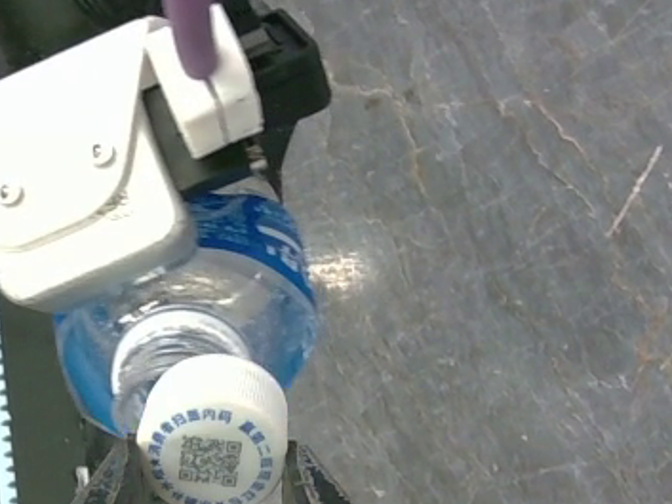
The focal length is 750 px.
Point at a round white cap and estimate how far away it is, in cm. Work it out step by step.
Position in the image: (216, 419)
Edge pixels: (138, 432), (286, 432)
Size in the image = 286 - 138 = 148 px
True size ≈ 2.7 cm
Depth = focal length * true size / size in the image = 750 * 2.7 / 148 = 13.7 cm
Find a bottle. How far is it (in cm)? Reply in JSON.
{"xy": [160, 377], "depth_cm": 14.5}
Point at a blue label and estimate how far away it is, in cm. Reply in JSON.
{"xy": [250, 225], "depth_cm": 18.4}
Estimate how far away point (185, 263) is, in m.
0.168
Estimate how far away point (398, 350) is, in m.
0.486
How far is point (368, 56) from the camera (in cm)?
51.1
